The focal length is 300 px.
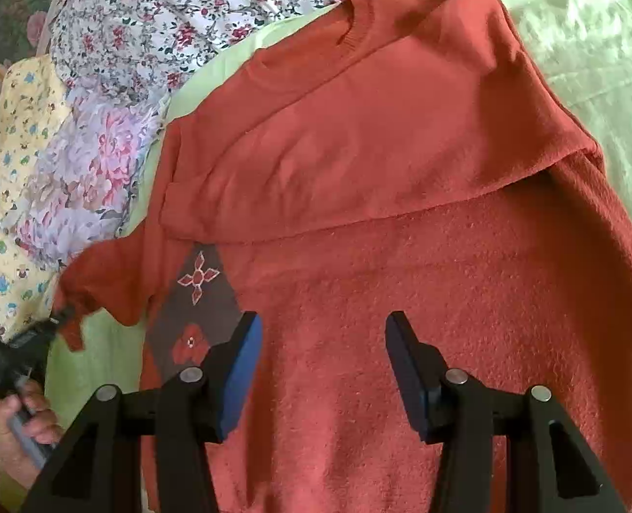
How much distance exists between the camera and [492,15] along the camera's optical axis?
172 mm

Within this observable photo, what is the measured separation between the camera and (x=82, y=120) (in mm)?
436

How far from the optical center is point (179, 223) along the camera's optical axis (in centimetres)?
35.3

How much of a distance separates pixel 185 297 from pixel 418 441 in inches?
10.77

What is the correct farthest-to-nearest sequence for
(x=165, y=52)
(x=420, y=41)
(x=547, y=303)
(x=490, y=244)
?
(x=165, y=52)
(x=420, y=41)
(x=490, y=244)
(x=547, y=303)

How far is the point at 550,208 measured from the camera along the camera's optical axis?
15.1cm

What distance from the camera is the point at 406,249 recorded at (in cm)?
20.0

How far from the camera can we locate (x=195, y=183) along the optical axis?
359mm

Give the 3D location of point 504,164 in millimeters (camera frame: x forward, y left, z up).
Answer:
(163, -124, 59)

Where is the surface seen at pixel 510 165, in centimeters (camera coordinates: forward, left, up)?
(15.9, -12.7, 5.8)

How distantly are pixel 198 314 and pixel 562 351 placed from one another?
1.039ft

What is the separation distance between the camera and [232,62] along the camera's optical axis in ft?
1.222

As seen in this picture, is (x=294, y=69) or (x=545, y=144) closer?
(x=545, y=144)

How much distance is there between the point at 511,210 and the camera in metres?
0.168

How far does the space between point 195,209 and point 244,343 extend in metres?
0.289

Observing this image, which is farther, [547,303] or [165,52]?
[165,52]

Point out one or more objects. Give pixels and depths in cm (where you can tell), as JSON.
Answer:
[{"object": "rust-orange knitted sweater", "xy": [423, 285], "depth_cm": 18.7}, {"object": "light green sheet", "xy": [619, 113]}]

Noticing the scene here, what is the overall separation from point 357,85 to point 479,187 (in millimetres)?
159
